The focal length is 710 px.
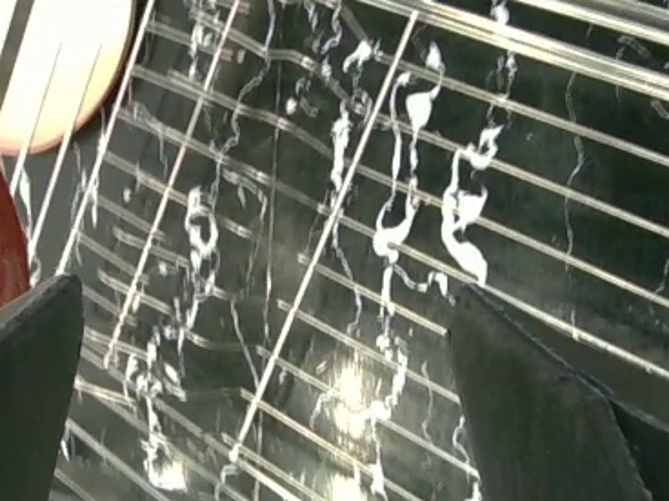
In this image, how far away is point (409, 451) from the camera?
418 mm

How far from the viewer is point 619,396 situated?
8.8cm

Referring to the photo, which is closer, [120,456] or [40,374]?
[40,374]

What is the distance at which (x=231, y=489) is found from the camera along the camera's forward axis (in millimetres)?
464

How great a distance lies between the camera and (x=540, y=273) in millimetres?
385

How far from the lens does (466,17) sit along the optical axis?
38.9cm

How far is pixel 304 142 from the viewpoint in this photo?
0.43 m

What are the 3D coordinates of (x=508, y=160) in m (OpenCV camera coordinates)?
(0.092, -0.048, 0.387)

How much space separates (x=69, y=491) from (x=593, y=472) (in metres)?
0.51

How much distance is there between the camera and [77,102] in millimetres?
484

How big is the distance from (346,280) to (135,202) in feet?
0.53

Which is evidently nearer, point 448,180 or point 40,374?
point 40,374

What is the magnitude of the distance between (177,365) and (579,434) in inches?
16.23

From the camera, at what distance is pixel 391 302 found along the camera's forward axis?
0.42 metres

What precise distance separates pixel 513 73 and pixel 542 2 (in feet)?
0.13

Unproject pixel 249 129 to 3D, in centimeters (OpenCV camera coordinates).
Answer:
(-5.4, -7.6, 44.3)

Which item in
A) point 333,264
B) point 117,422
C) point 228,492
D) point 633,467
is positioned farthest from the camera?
point 117,422

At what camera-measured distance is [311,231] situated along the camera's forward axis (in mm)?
432

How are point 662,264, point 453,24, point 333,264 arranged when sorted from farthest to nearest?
point 333,264
point 453,24
point 662,264

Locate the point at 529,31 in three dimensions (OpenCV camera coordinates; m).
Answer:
(0.102, -0.116, 0.377)

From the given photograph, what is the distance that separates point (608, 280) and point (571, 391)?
0.30 meters

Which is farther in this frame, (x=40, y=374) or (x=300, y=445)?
(x=300, y=445)

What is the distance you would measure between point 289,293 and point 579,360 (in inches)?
13.55
